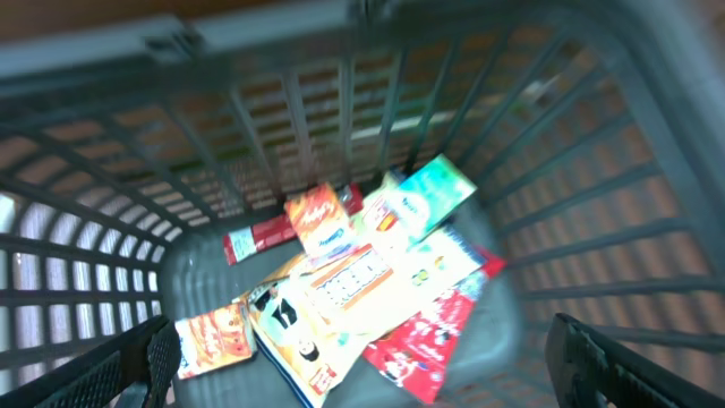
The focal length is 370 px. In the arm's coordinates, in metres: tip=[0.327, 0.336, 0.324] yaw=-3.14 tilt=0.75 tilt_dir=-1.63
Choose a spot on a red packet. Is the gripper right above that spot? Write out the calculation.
Red packet: at (411, 353)
Spot straight below the gripper: (344, 321)
Gap right in the image ≈ 0.068 m
Gap up in the image ≈ -0.029 m
Image right, in the arm's axes = (cos(yaw), sin(yaw)) = (cos(-3.14), sin(-3.14)) = (-1.000, -0.002)
Image up, in the arm's axes = (-sin(yaw), cos(yaw)) = (0.002, -1.000)
Move = gap right * image right + gap up * image up = 0.068 * (-1.000, -0.002) + (-0.029) * (0.002, -1.000) = (-0.068, 0.029) m
New position = tip + move = (0.327, 0.336) + (-0.068, 0.029) = (0.259, 0.365) m
Distance to move = sqrt((-0.068)^2 + 0.029^2) = 0.074 m
Lined up (within 0.02 m)? 0.074 >= 0.02, so no
